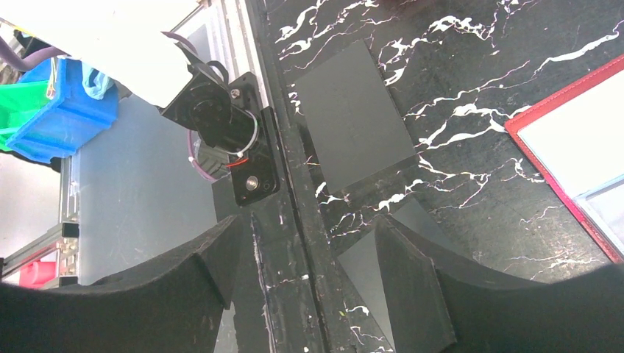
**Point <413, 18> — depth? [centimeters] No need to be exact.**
37cm

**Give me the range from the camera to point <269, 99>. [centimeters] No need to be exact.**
46cm

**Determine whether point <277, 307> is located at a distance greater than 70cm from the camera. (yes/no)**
no

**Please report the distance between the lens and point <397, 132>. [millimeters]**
322mm

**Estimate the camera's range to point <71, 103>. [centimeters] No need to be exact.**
59cm

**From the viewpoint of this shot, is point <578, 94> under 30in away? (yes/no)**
yes

